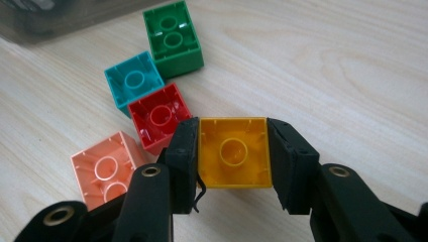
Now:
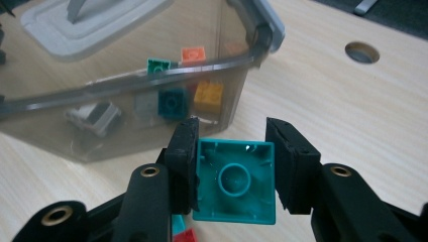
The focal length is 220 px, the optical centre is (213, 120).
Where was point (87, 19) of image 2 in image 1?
out of view
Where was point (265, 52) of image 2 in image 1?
out of view
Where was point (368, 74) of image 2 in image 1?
out of view
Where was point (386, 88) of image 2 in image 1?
out of view
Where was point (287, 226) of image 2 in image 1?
[308, 80]
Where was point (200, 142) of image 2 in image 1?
on the gripper
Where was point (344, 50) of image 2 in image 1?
out of view
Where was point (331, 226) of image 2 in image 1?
on the gripper
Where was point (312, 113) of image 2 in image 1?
out of view
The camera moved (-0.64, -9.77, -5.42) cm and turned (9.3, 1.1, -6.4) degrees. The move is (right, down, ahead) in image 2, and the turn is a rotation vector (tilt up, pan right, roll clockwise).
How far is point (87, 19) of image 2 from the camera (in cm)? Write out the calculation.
In image 1: out of view, so can't triangulate
Estimated depth ≈ 36.8 cm
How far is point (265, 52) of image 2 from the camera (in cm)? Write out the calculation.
In image 1: out of view, so can't triangulate
Estimated depth ≈ 15.3 cm
